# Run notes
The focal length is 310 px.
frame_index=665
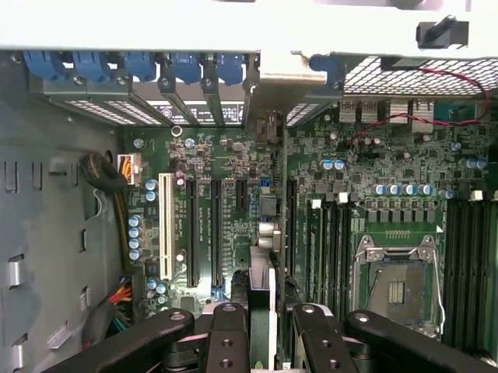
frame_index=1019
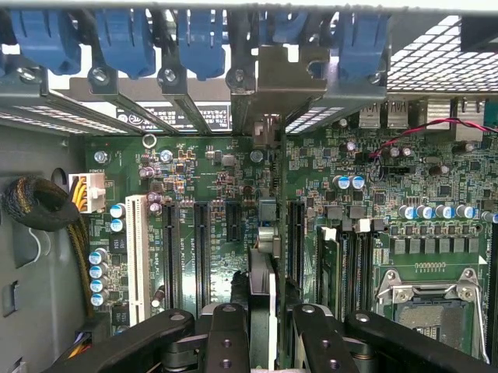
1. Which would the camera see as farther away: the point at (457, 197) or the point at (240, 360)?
As for the point at (457, 197) and the point at (240, 360), the farther away is the point at (457, 197).
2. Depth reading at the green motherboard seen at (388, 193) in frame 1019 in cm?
The camera sees the green motherboard seen at (388, 193) in frame 1019 at a depth of 20.6 centimetres.
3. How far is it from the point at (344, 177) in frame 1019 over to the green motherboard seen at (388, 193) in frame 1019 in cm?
The straight-line distance between the point at (344, 177) in frame 1019 and the green motherboard seen at (388, 193) in frame 1019 is 3.5 centimetres.
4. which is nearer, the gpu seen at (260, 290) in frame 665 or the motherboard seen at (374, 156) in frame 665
Between the motherboard seen at (374, 156) in frame 665 and the gpu seen at (260, 290) in frame 665, the nearer to the camera turns out to be the gpu.
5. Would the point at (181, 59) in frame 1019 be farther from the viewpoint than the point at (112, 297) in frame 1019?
No.
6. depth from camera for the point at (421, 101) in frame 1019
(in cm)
Seen from the camera, the point at (421, 101) in frame 1019 lies at a depth of 17.8 centimetres.
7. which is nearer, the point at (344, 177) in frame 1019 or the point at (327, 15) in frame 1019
Comparing the point at (344, 177) in frame 1019 with the point at (327, 15) in frame 1019, the nearer to the camera is the point at (327, 15) in frame 1019.
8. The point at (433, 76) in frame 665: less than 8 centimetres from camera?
No.
